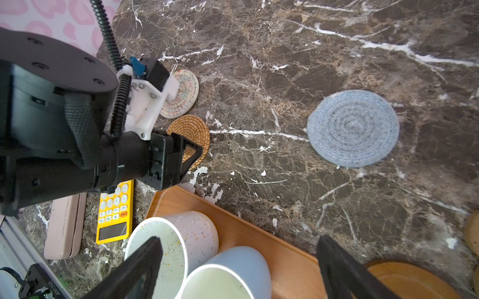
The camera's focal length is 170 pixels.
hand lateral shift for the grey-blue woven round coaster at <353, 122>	right: 16.2cm
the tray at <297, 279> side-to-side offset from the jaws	right: 7.8cm
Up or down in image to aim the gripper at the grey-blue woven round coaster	up
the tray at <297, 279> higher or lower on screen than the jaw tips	lower
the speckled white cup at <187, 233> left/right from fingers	left: 5.7cm
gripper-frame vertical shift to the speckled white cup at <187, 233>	down: 8.0cm
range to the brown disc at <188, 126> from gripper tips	27.2cm
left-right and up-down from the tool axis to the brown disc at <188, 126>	left: 9.3cm, down: 2.3cm
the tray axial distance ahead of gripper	6.2cm
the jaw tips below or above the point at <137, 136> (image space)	below
